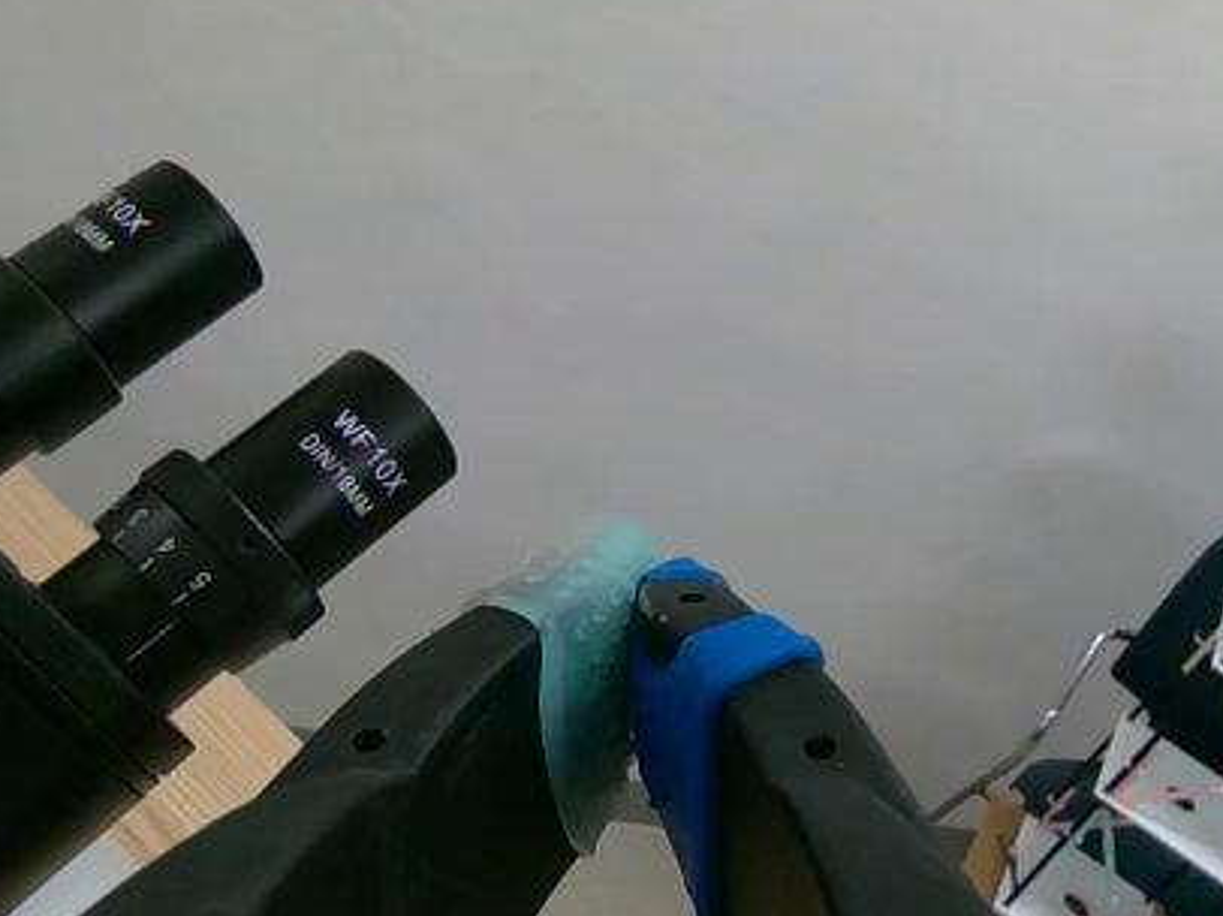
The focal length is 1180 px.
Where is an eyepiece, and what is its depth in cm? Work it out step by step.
Location: (293, 489)
Opposite edges: (190, 455), (320, 585)
Span in pixels = √((320 − 190)² + (585 − 455)²) = 184 px
True span ≈ 2.8 cm
Distance = focal length × true span / span in pixels = 1180 × 2.8 / 184 = 18.0 cm
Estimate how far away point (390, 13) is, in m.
0.955
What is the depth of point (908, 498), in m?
1.336
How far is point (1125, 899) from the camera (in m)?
1.185
